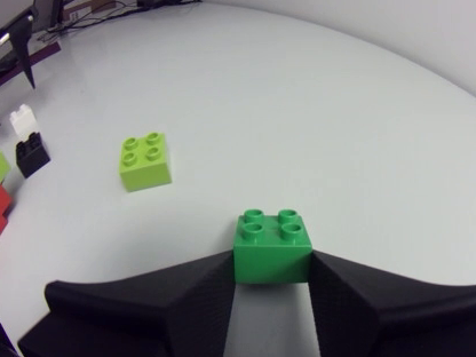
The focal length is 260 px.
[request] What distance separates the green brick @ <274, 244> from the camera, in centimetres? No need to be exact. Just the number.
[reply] 10
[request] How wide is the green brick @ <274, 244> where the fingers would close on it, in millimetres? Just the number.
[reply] 32
